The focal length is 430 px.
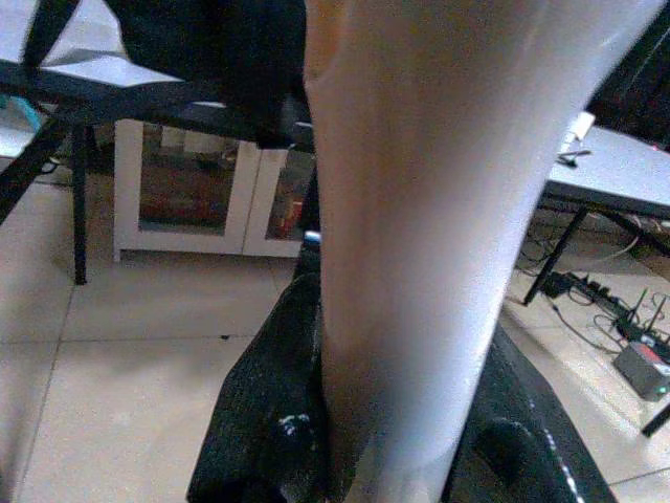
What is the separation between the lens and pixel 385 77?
0.048 m

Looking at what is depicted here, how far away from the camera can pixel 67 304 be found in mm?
959

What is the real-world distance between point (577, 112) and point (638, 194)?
25.86 inches

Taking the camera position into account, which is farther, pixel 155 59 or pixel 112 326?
pixel 112 326

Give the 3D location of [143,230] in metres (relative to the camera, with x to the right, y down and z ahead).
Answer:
(-0.514, -0.068, 1.118)

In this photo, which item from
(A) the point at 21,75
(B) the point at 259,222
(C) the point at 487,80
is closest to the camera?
(C) the point at 487,80

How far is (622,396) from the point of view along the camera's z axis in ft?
4.111

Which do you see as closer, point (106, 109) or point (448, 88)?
point (448, 88)

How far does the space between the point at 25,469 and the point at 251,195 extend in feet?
2.520

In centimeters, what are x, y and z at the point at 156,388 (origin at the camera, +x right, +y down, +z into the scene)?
(-36.7, 27.3, 85.5)

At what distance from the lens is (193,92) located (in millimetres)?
324

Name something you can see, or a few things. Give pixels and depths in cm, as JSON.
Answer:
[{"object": "white handle", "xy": [440, 210], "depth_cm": 5.2}]

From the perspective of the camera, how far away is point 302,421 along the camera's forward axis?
0.056 meters

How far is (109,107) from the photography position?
302mm

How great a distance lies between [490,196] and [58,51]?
395 millimetres

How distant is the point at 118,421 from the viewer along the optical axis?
0.784 metres

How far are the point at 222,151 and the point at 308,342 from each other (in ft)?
3.701

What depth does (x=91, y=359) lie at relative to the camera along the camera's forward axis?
86.6 centimetres
